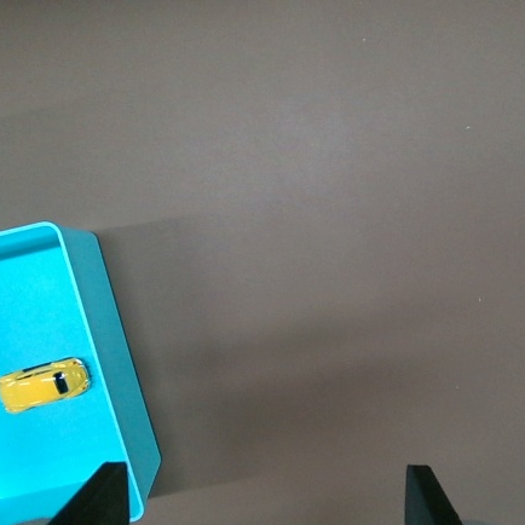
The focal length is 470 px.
Prompt: I'm about to grab the yellow beetle car. How wide is it?
Response: Approx. 4.7 centimetres.

Prompt: wondering how long the yellow beetle car is
Response: Approx. 10.1 centimetres.

